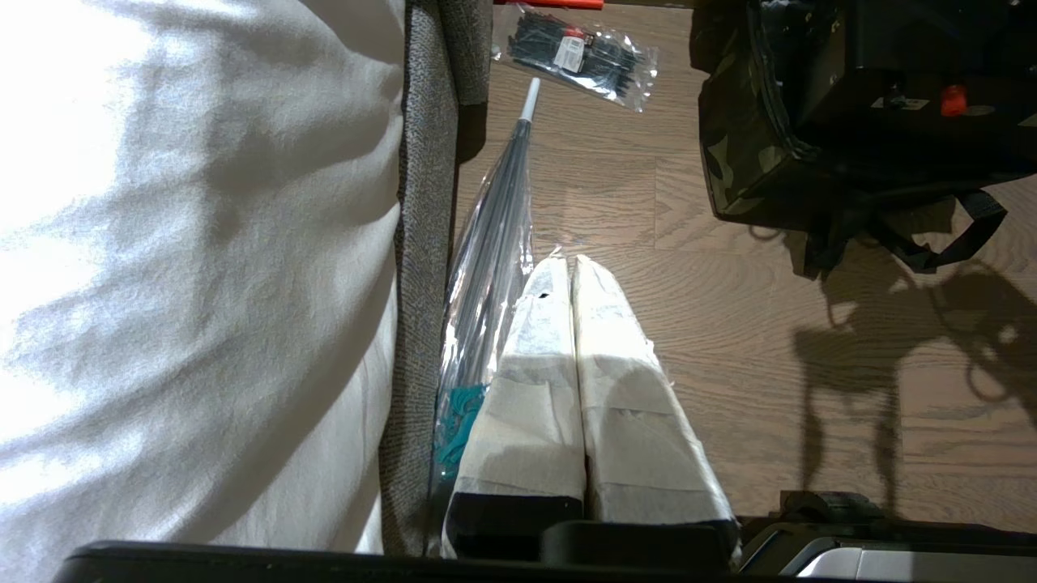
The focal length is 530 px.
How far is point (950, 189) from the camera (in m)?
0.552
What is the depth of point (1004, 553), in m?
0.393
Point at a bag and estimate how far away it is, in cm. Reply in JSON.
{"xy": [787, 183], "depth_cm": 58.2}
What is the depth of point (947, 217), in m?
0.694
